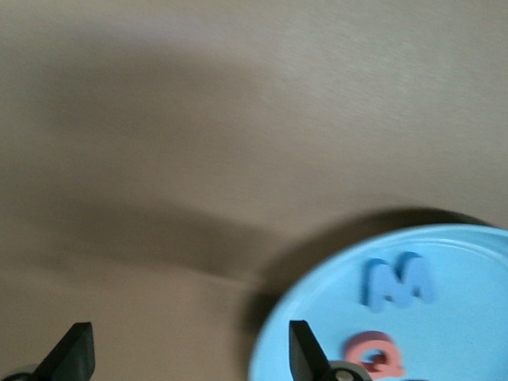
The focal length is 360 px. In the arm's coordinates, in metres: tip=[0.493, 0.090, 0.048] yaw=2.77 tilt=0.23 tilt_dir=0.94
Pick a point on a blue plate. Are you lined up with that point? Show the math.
Blue plate: pixel (449, 335)
Spot straight below the gripper: (200, 269)
Offset right in the image ≈ 0.152 m
Offset up in the image ≈ -0.043 m
Image right, in the arm's axes = (cos(yaw), sin(yaw)) = (cos(2.77), sin(2.77)) = (-0.932, 0.363)
Image up, in the arm's axes = (-sin(yaw), cos(yaw)) = (-0.363, -0.932)
Move = offset right * image right + offset up * image up = 0.152 * (-0.932, 0.363) + (-0.043) * (-0.363, -0.932) = (-0.126, 0.095) m
Goal = tip + move = (0.493, 0.090) + (-0.126, 0.095) = (0.367, 0.185) m
Distance to move = sqrt((-0.126)^2 + 0.095^2) = 0.158 m
Lined up (within 0.02 m)? 0.158 >= 0.02, so no
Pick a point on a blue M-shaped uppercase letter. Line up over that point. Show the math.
Blue M-shaped uppercase letter: pixel (388, 284)
Spot straight below the gripper: (200, 269)
Offset right in the image ≈ 0.106 m
Offset up in the image ≈ -0.002 m
Image right, in the arm's axes = (cos(yaw), sin(yaw)) = (cos(2.77), sin(2.77)) = (-0.932, 0.363)
Image up, in the arm's axes = (-sin(yaw), cos(yaw)) = (-0.363, -0.932)
Move = offset right * image right + offset up * image up = 0.106 * (-0.932, 0.363) + (-0.002) * (-0.363, -0.932) = (-0.098, 0.040) m
Goal = tip + move = (0.493, 0.090) + (-0.098, 0.040) = (0.395, 0.130) m
Distance to move = sqrt((-0.098)^2 + 0.040^2) = 0.106 m
Lined up to begin with (within 0.02 m)? 0.106 >= 0.02, so no
